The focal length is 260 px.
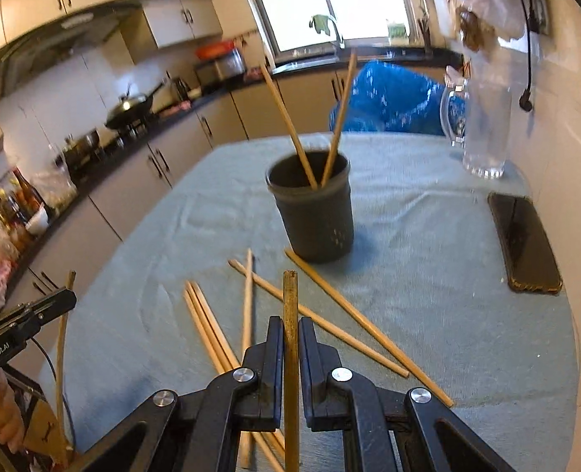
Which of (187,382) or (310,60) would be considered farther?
(310,60)

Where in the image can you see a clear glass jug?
(484, 134)

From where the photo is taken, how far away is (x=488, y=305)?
0.608 feet

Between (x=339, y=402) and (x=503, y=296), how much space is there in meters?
0.23

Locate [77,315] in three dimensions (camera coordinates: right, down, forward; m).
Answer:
(-0.369, 0.128, 0.314)

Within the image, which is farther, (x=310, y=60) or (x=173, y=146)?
(x=310, y=60)

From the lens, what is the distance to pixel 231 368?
207 millimetres

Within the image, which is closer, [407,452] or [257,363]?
[407,452]

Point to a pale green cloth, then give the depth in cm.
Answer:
(438,302), 20.6 cm

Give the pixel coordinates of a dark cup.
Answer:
[311,209]

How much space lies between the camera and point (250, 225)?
358 millimetres

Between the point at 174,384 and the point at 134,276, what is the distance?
210 mm

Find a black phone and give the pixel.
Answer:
[525, 246]

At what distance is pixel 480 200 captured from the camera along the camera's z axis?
0.930 feet

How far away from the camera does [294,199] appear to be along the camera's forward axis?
0.22m

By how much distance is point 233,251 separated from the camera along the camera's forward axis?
1.073ft

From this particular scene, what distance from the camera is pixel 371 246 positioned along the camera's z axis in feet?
0.91

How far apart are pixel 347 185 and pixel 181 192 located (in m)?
0.40

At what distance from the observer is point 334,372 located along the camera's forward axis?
0.240ft

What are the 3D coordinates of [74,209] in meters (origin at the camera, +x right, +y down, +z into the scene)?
(-0.847, -0.126, 0.745)

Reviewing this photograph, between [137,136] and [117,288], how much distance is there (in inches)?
42.56

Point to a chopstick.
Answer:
(290, 385)
